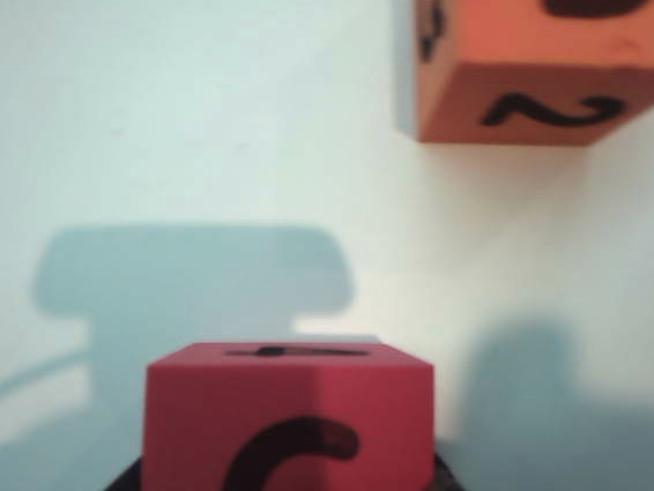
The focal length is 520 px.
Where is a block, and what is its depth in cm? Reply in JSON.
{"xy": [277, 439], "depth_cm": 9.0}
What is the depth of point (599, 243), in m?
0.15
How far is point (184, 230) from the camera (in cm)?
14.4
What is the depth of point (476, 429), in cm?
14.3
